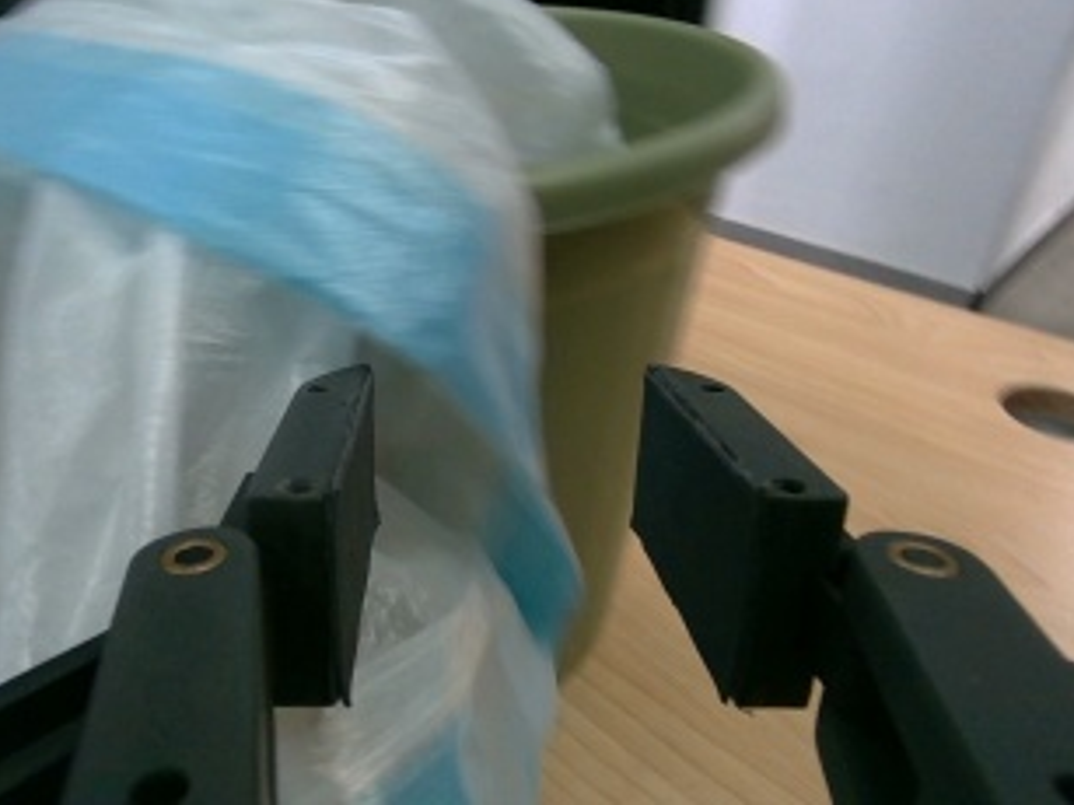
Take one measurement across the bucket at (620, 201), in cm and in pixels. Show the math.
Real size ≈ 21.8 cm
Edge pixels: (574, 664), (671, 24)
Size in the image = √((671 - 574)² + (664 - 24)²) = 647 px
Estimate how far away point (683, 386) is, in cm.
9.6
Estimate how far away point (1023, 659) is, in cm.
5.5
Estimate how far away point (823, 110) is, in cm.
167.8
